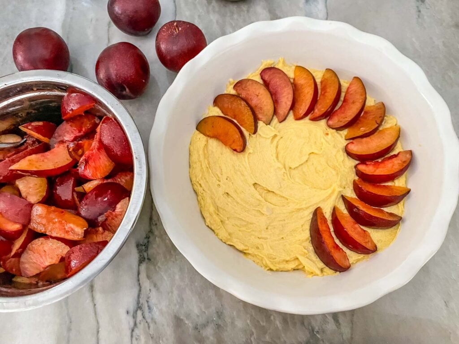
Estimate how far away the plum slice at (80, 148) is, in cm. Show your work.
Opposite edges: (93, 138), (75, 160)
Actual size ≈ 2.4 cm
Apparent size = √((93 − 75)² + (160 − 138)²) = 28 px
Focal length ≈ 360 px
Depth = focal length × actual size / apparent size = 360 × 2.4 / 28 = 30.9 cm
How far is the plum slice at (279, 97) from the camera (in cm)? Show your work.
Opposite edges: (264, 68), (284, 120)
Actual size ≈ 5.6 cm
Apparent size = √((284 − 264)² + (120 − 68)²) = 56 px
Depth = focal length × actual size / apparent size = 360 × 5.6 / 56 = 36.0 cm
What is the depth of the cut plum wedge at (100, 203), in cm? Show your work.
Opposite edges: (82, 217), (120, 184)
Actual size ≈ 4.0 cm
Apparent size = √((120 − 82)² + (217 − 184)²) = 50 px
Depth = focal length × actual size / apparent size = 360 × 4.0 / 50 = 28.8 cm
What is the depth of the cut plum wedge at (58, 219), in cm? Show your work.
Opposite edges: (30, 211), (87, 228)
Actual size ≈ 4.6 cm
Apparent size = √((87 − 30)² + (228 − 211)²) = 59 px
Depth = focal length × actual size / apparent size = 360 × 4.6 / 59 = 28.1 cm
